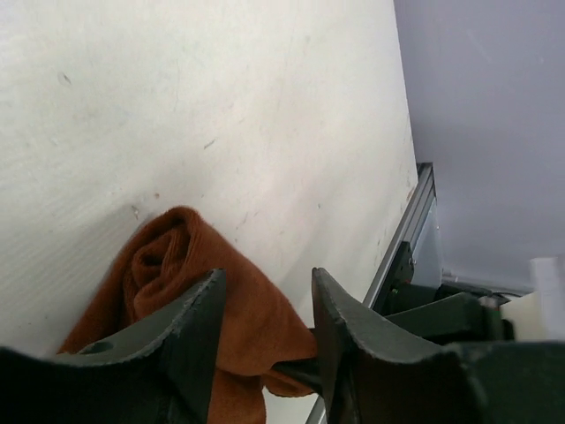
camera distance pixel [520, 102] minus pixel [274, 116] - 25.2 centimeters
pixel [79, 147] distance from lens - 15.0 centimeters
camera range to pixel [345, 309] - 9.5 centimeters
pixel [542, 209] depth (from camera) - 60.1 centimeters
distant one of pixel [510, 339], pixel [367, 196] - pixel [367, 196]
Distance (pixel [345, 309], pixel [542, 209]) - 66.6 centimeters
